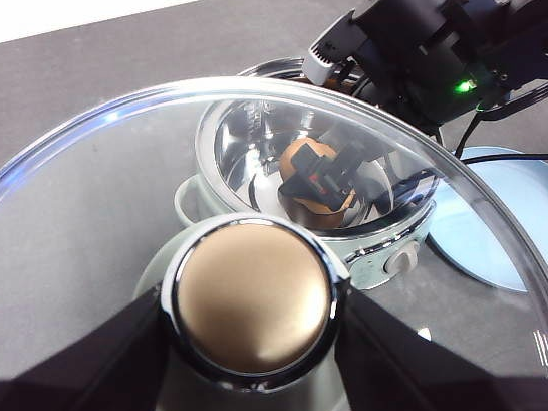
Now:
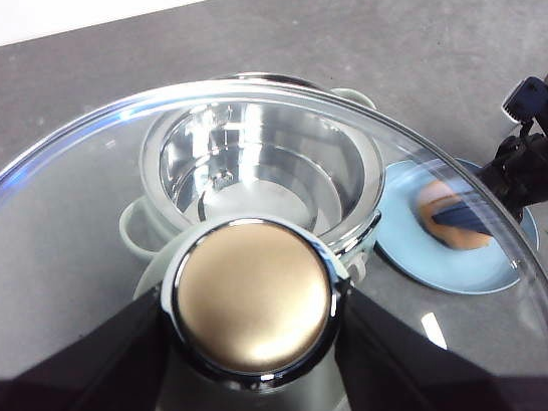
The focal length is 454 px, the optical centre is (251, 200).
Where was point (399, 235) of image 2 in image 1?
[452, 227]
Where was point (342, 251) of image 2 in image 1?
[392, 240]
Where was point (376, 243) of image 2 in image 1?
[428, 234]
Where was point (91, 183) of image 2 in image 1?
[146, 161]
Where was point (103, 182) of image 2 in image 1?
[157, 161]
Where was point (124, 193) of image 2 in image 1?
[180, 170]
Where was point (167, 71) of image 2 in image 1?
[222, 56]
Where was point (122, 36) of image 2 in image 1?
[181, 21]
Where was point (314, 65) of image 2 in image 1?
hidden
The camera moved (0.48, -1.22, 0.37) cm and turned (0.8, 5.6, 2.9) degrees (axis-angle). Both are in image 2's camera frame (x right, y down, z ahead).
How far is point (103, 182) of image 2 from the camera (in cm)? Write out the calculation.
Match in image 1: (157, 161)
Lens distortion: small
Corrected for the turn = (157, 161) rotated by (-0.8, -5.6, -2.9) degrees = (108, 173)
Disparity in y = 173 − 182 = -9 px, too small to triangulate
Depth ≈ 59.0 cm
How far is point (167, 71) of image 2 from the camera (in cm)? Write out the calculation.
Match in image 1: (222, 56)
Lens distortion: small
Corrected for the turn = (222, 56) rotated by (-0.8, -5.6, -2.9) degrees = (170, 64)
Disparity in y = 64 − 71 = -7 px, too small to triangulate
Depth ≈ 72.6 cm
